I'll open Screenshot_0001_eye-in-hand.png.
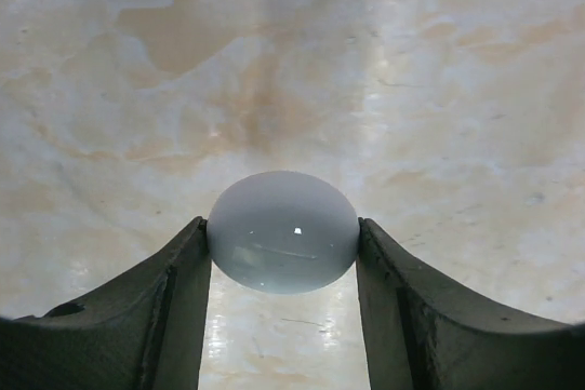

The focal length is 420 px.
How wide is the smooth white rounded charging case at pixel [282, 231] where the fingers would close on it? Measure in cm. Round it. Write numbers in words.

five centimetres

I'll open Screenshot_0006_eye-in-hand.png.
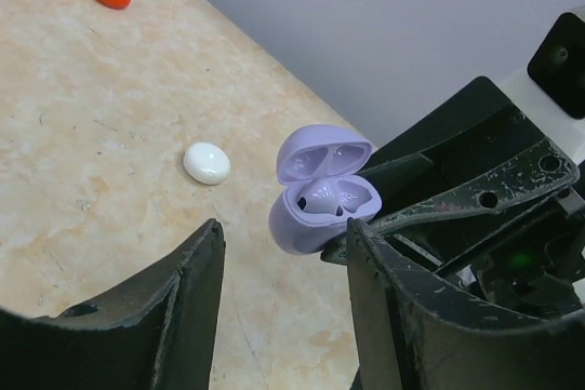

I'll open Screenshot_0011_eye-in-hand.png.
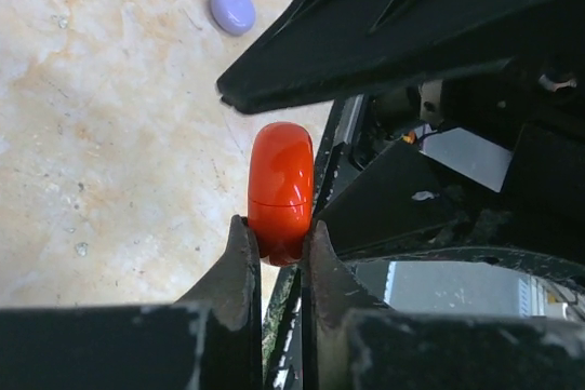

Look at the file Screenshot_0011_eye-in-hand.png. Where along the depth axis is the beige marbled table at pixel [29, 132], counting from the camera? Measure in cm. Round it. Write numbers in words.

twenty-eight centimetres

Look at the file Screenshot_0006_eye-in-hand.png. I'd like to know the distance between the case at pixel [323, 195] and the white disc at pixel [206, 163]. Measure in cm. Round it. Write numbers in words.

twenty-eight centimetres

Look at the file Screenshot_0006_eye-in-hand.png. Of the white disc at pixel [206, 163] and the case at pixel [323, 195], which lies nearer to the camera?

the case

